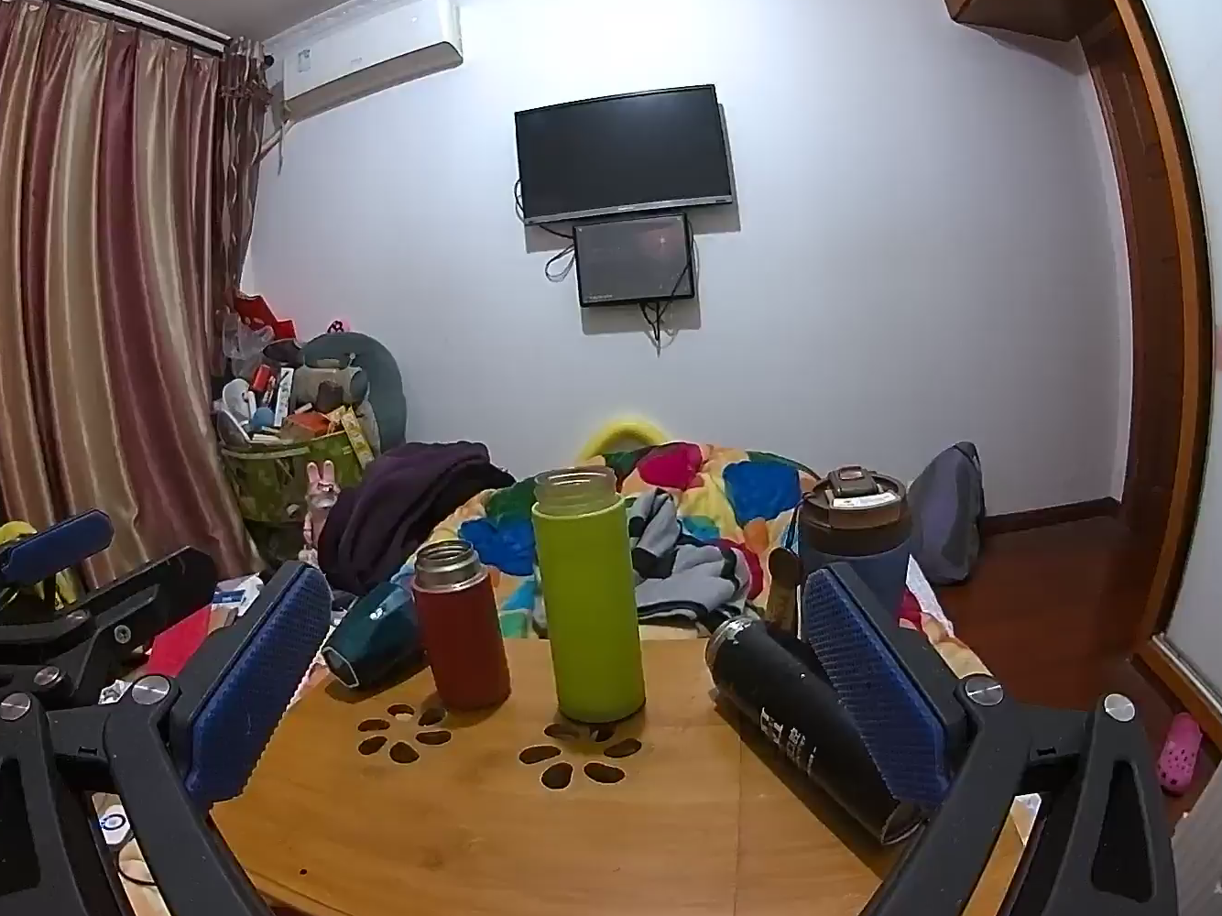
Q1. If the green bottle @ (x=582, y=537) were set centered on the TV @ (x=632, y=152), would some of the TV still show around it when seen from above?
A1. yes

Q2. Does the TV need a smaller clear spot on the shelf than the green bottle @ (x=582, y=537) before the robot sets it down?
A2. no

